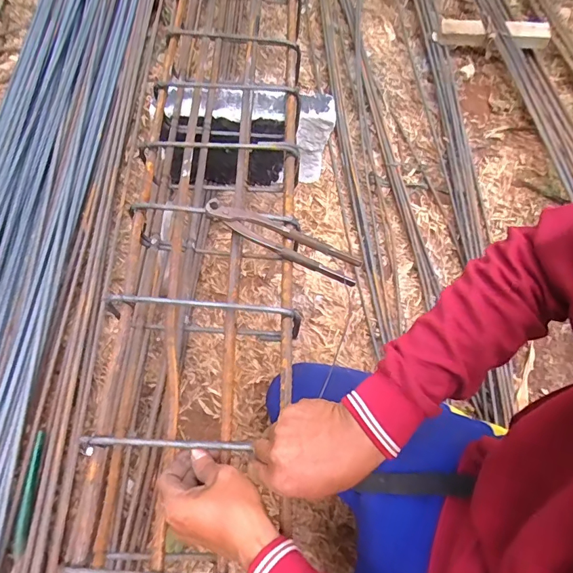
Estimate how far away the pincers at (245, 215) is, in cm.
56.4
